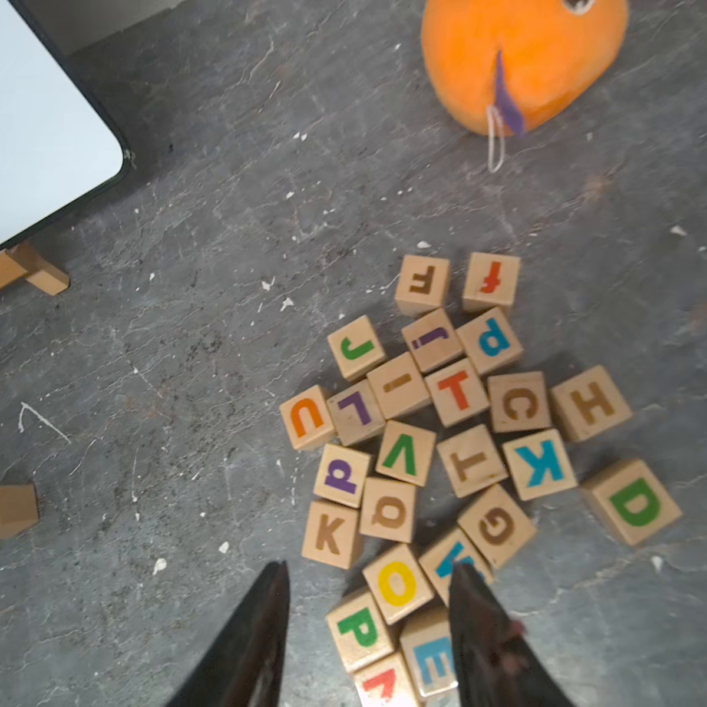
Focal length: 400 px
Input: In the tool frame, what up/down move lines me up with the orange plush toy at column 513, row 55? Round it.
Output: The gripper's vertical error to the orange plush toy at column 513, row 55, expressed in its own frame, is 13 centimetres up.
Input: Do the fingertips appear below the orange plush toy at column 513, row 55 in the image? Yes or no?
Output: Yes.
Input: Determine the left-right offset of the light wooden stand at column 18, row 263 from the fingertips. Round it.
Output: Something like 28 centimetres to the left.
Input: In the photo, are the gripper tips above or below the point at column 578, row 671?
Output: The gripper tips appear above the point at column 578, row 671 in the photo.
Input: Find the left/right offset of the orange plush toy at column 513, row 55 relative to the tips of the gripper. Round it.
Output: 7 centimetres to the right to line up with the orange plush toy at column 513, row 55.
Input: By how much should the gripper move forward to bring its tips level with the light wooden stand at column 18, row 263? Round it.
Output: 24 centimetres.
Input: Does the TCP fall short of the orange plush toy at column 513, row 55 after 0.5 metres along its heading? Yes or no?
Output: No.
